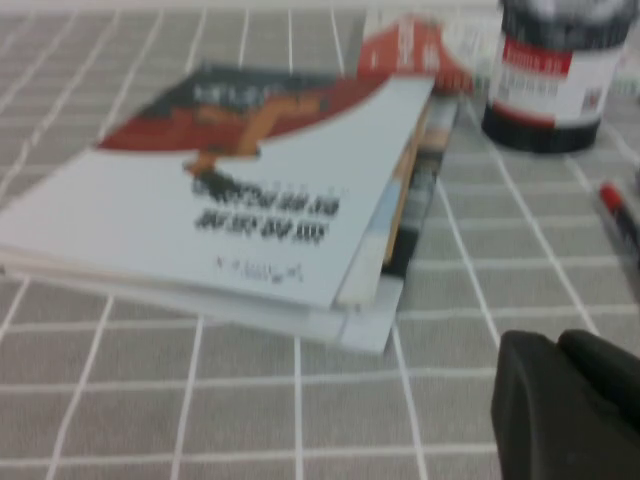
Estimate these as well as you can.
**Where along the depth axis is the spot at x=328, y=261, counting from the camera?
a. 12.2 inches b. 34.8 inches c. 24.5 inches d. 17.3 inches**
a

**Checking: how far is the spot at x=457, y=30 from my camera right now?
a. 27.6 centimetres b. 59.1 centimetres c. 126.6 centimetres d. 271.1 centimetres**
b

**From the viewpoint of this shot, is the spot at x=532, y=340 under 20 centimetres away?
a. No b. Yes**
b

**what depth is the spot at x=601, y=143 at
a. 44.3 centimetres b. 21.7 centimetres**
a

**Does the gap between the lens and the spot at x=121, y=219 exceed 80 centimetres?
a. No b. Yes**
a

